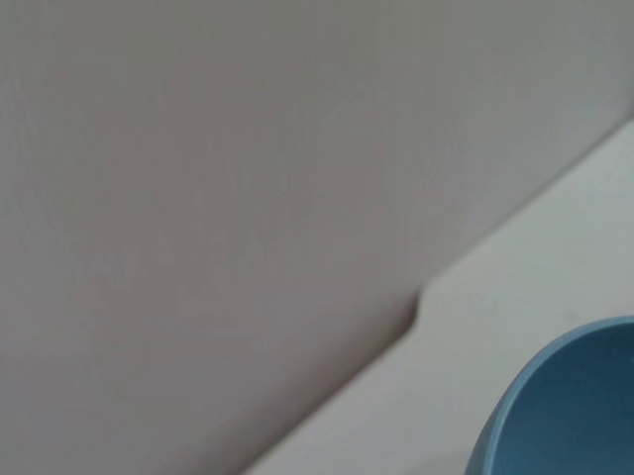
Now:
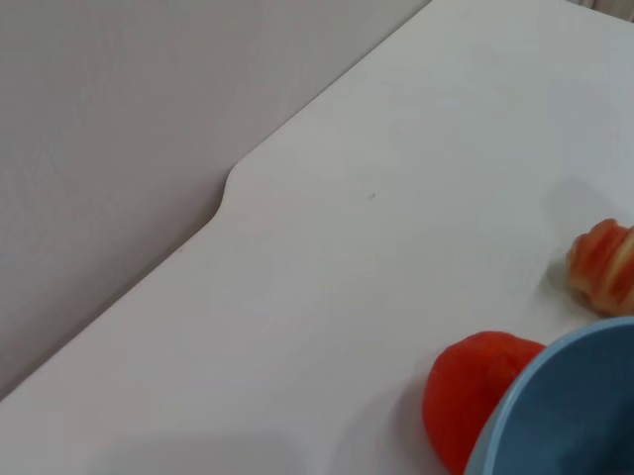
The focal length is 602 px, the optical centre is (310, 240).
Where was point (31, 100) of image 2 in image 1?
[287, 206]
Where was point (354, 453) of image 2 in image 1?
out of view
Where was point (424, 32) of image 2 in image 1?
[590, 161]
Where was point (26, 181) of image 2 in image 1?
[270, 275]
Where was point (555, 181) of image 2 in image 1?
out of view
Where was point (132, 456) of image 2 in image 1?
out of view
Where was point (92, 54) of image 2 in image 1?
[333, 171]
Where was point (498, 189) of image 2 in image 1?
out of view
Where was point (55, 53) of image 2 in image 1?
[309, 168]
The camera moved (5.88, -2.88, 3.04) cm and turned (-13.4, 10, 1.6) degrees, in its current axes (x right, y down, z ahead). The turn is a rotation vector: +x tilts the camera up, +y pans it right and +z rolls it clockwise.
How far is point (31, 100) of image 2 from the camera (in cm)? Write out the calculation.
Same point in image 1: (287, 206)
Lens distortion: small
With the camera's turn undone = (287, 206) rotated by (13.4, -10, -1.6) degrees = (173, 60)
Disparity in x = 173 - 31 = 142 px
Pixels from centre = 173 - 310 = -137 px
Depth = (focal length · move right - pixels from centre · move ahead) / disparity = (602 · 5.88 - (-137) · 3.04) / 142 = (3539.76 - (-416.48)) / 142 = 3956.24 / 142 = 27.9 cm
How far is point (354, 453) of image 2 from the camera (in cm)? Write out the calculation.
Same point in image 1: out of view, so can't triangulate
Depth ≈ 31.3 cm
